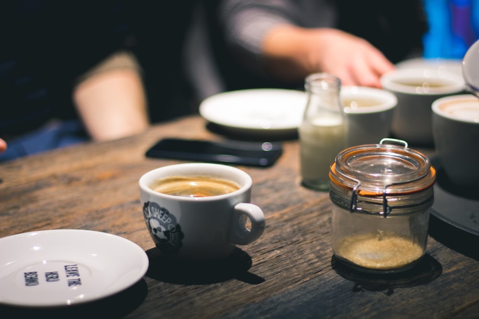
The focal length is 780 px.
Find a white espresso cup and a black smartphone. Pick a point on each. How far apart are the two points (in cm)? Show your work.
White espresso cup: pixel (199, 213), depth: about 59.4 cm
Black smartphone: pixel (217, 151), depth: about 84.9 cm
Offset in the image plane: about 4.9 cm
Depth offset = 84.9 - 59.4 = 25.5 cm
Distance = sqrt(offset in the image plane^2 + depth offset^2) = sqrt(4.9^2 + 25.5^2) = 26.0 cm
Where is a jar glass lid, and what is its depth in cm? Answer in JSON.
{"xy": [382, 168], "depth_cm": 62.0}
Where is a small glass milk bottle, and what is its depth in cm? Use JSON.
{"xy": [321, 129], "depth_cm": 76.0}
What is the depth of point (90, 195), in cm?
75.7
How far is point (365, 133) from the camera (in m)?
0.80
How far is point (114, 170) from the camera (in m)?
0.82
